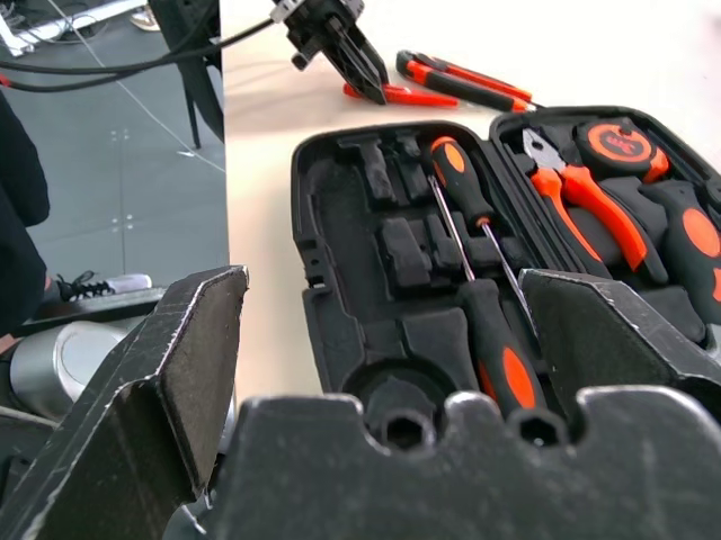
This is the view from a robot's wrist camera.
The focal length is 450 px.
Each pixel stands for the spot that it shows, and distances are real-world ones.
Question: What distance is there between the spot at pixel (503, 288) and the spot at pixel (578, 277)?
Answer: Somewhere around 18.5 cm.

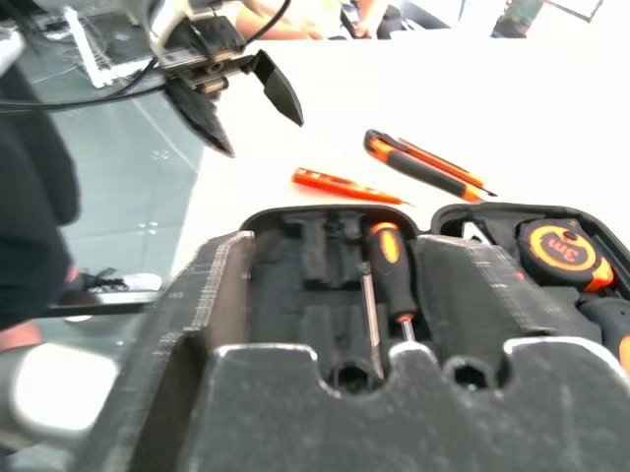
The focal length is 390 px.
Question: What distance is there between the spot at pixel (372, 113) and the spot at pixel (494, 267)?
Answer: Somewhere around 43.8 cm.

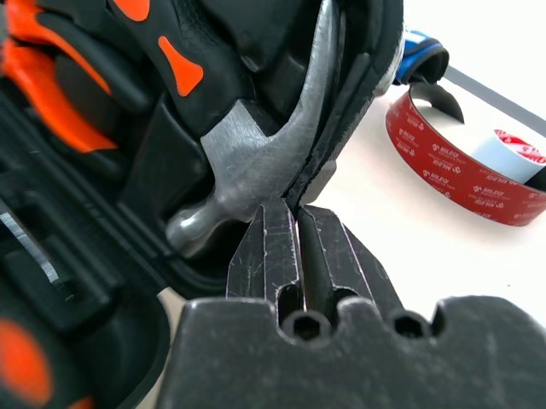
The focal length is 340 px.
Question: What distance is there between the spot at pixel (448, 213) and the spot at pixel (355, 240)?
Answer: Somewhere around 28.9 cm.

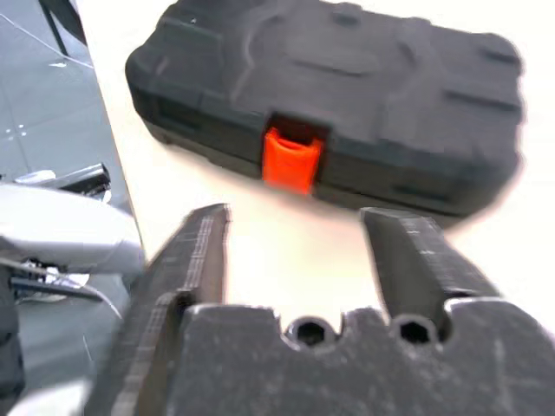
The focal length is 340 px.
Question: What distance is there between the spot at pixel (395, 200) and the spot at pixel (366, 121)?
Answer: Somewhere around 4.6 cm.

